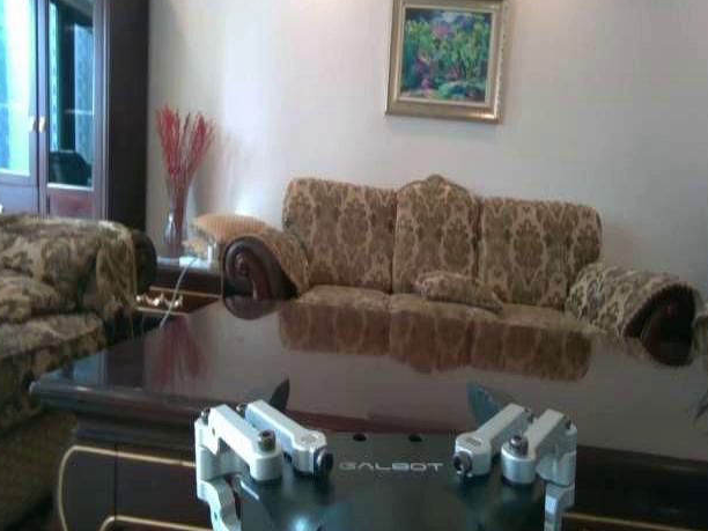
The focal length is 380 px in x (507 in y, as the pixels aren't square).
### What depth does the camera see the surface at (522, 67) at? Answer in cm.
260.8 centimetres

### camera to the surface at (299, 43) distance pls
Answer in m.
2.726 metres

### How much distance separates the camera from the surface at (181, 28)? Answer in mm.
2784 millimetres

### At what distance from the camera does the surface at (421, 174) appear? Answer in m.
2.707 metres

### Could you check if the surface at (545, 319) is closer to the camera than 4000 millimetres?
yes

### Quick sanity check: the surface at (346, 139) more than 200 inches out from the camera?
no

